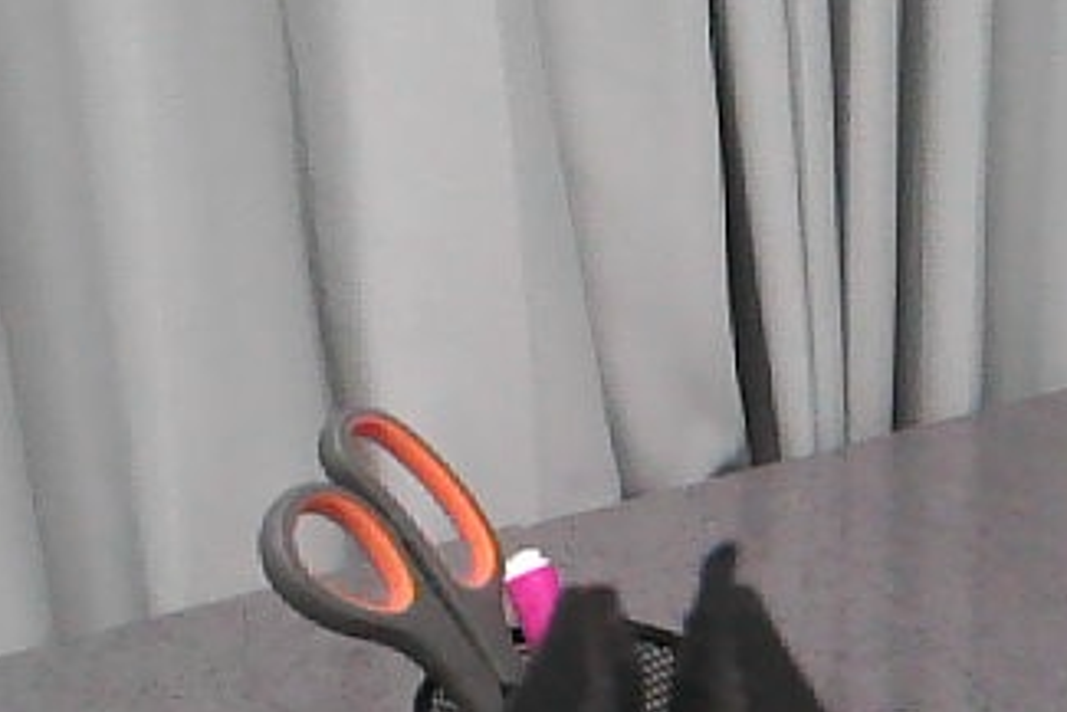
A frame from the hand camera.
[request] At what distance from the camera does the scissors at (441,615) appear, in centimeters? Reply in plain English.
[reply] The scissors at (441,615) has a depth from the camera of 45 cm.
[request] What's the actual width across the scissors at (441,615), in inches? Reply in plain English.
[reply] The scissors at (441,615) measures 3 in across.
